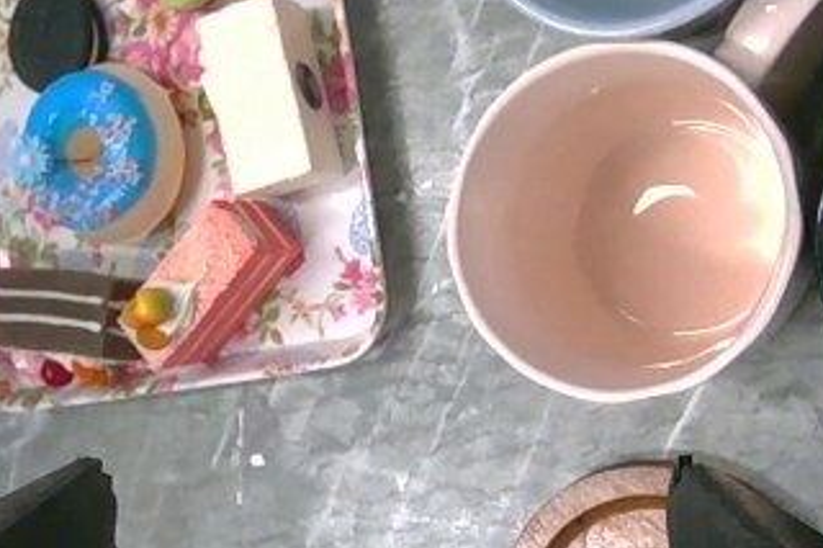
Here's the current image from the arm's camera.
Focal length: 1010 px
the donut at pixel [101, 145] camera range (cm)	38.4
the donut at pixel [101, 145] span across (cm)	6.7
